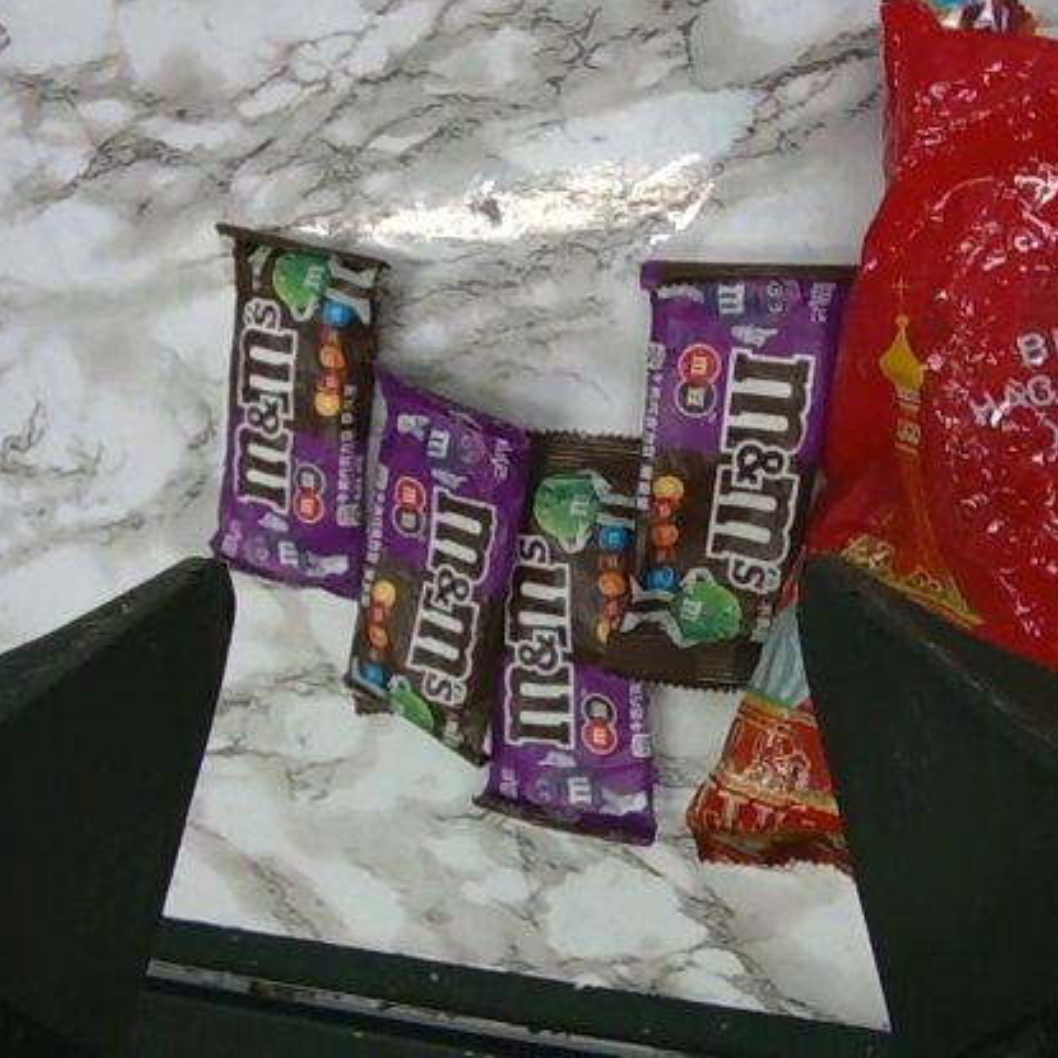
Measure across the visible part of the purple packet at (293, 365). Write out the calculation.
Physical size ≈ 11.6 cm
Endpoints: (276, 579), (303, 243)
Apparent size = sqrt((303 - 276)^2 + (579 - 243)^2) = 337 px
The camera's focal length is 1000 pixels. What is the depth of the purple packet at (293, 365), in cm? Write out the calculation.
Distance from the camera = focal length * physical size / apparent size = 1000 * 11.6 / 337 = 34.4 cm
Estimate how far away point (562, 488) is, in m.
0.32
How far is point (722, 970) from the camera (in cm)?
34.2
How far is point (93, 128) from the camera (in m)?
0.35
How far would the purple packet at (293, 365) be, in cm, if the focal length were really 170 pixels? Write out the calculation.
Distance from the camera = focal length * physical size / apparent size = 170 * 11.6 / 337 = 5.9 cm
